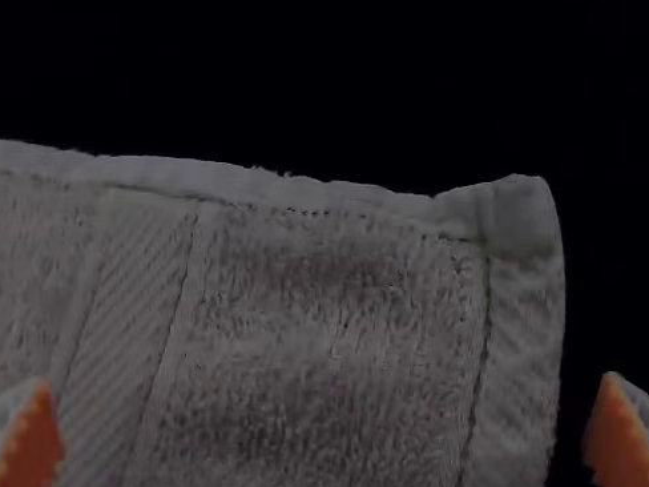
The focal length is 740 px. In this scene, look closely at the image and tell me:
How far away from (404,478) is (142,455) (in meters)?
0.045

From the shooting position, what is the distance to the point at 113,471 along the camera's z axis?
0.389 ft

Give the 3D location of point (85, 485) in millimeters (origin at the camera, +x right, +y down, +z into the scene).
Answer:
(-42, 42, 118)

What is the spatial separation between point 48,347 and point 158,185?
0.040 meters

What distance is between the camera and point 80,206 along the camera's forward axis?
14.8 centimetres

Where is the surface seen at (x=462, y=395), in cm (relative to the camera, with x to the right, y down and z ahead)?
(2.2, 2.4, 11.4)

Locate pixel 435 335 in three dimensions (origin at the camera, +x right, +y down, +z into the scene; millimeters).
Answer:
(18, 15, 120)

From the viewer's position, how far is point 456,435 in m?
0.111

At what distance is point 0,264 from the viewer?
0.144 m

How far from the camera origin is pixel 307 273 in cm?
13.0

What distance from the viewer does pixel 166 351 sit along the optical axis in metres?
0.128

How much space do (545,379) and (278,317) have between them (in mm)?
47

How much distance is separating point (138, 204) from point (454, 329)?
6.8 centimetres

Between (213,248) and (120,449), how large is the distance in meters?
0.041

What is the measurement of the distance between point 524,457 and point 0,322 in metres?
0.104

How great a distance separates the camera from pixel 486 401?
113 millimetres

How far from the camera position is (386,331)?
0.122 meters

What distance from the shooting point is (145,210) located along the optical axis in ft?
0.472
